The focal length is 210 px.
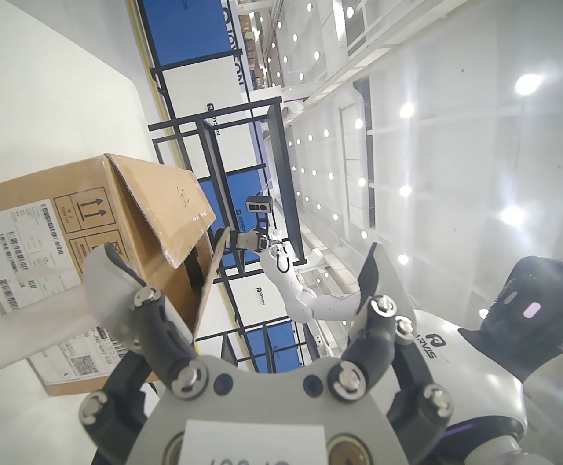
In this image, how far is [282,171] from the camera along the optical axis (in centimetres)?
104.7

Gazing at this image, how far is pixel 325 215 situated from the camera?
7155 mm

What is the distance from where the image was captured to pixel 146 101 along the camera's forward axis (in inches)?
82.84

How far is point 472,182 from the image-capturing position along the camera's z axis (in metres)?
3.752

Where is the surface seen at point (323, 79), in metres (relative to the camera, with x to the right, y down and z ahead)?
(1.353, -3.854, 5.052)

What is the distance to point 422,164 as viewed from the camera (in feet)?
14.436

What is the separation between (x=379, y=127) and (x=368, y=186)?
56.80 inches

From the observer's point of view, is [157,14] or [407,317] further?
[157,14]

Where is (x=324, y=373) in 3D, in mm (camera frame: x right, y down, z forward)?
(16, 39, 58)

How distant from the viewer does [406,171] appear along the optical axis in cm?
470.1

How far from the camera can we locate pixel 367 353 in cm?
6.4

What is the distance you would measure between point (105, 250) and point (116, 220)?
0.348 ft

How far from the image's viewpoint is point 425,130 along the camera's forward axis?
4.169 meters

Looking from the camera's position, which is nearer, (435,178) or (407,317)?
(407,317)

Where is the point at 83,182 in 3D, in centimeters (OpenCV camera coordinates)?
(-15.0, -4.4, 16.3)

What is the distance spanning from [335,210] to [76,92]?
7.041 metres

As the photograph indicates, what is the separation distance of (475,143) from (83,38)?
5532 millimetres

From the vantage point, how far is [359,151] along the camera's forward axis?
540.2 centimetres

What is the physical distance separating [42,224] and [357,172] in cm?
642.2

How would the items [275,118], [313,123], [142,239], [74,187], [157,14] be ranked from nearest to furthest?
[74,187], [142,239], [275,118], [157,14], [313,123]

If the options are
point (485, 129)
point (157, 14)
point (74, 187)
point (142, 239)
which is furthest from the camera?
point (485, 129)

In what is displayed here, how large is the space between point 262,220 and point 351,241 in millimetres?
6551

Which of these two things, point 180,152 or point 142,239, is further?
point 180,152
